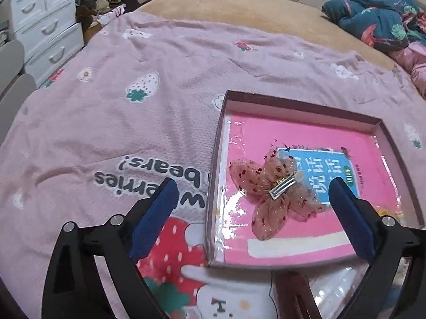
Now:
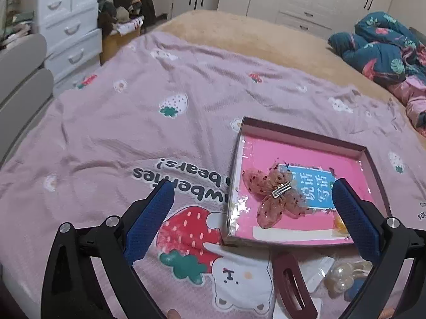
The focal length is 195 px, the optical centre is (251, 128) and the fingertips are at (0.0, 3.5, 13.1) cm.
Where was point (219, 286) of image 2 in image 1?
out of view
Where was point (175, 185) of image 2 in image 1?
[142, 190]
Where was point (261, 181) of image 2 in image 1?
[254, 176]
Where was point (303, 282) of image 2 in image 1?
[316, 308]
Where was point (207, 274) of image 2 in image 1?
[191, 307]
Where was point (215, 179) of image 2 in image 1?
[192, 177]
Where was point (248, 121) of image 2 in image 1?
[233, 95]
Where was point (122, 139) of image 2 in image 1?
[84, 138]
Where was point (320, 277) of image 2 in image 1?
[339, 299]
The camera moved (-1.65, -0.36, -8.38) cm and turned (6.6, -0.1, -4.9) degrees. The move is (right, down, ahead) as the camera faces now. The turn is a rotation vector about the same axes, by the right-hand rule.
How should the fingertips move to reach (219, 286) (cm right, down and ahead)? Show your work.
In image 1: out of view, so can't triangulate
Depth: about 17.0 cm
Right of the camera: about -3.8 cm
Down from the camera: about 18.6 cm
From the fingertips = (right, down, depth) - fingertips = (-3.8, 18.6, 17.0) - (0.0, 3.5, 13.1) = (-3.8, 15.1, 3.9) cm
Between the fingers? no
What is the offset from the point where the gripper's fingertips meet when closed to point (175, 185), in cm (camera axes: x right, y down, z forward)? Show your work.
In image 1: (142, 190)
Lens distortion: too large to triangulate
Depth: about 26.1 cm
Right of the camera: about -11.2 cm
Down from the camera: about 8.4 cm
From the fingertips = (right, down, depth) - fingertips = (-11.2, 8.4, 26.1) - (0.0, 3.5, 13.1) = (-11.2, 4.9, 13.0) cm
Between the fingers? no
